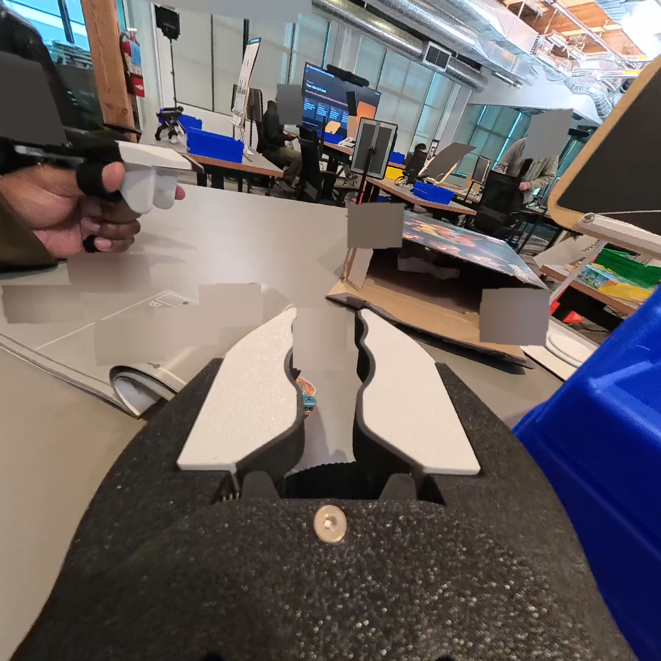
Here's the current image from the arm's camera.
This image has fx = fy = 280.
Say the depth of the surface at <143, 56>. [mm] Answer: 4333 mm
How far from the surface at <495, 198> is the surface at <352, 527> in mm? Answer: 4152 mm
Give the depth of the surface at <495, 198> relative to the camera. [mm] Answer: 3327 mm
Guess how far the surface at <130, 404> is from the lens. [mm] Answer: 175 mm
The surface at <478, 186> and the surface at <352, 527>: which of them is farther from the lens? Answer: The surface at <478, 186>
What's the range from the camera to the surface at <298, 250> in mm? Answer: 477 mm
